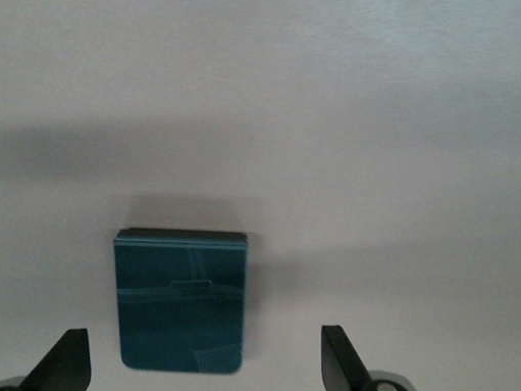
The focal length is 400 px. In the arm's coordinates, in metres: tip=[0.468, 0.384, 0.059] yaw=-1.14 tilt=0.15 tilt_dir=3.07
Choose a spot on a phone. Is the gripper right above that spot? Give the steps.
Phone: pixel (181, 302)
Spot straight below the gripper: (217, 280)
Offset right in the picture ~ -0.019 m
Offset up in the picture ~ -0.013 m
Picture right, in the arm's axes = (cos(yaw), sin(yaw)) = (cos(-1.14), sin(-1.14)) = (0.418, -0.909)
Picture up, in the arm's axes = (-sin(yaw), cos(yaw)) = (0.909, 0.418)
Move = offset right * picture right + offset up * picture up = -0.019 * (0.418, -0.909) + (-0.013) * (0.909, 0.418) = (-0.020, 0.012) m
New position = tip + move = (0.468, 0.384) + (-0.020, 0.012) = (0.448, 0.396) m
Distance to move = sqrt((-0.020)**2 + 0.012**2) = 0.023 m
Lined up (within 0.02 m)? 0.023 >= 0.02, so no
